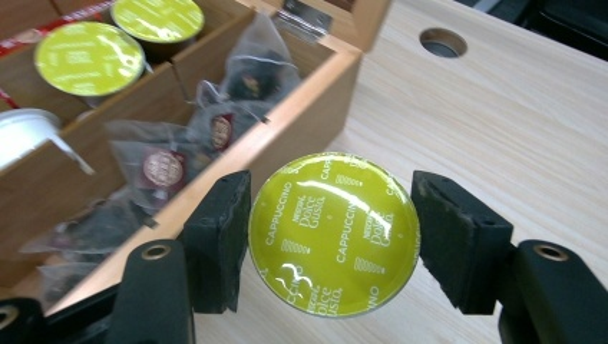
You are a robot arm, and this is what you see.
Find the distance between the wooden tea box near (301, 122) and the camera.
around 170 millimetres
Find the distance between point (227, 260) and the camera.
around 70 millimetres
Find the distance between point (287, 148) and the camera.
around 173 millimetres
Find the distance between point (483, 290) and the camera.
around 70 millimetres
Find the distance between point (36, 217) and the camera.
around 157 millimetres
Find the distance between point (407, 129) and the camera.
around 256 millimetres
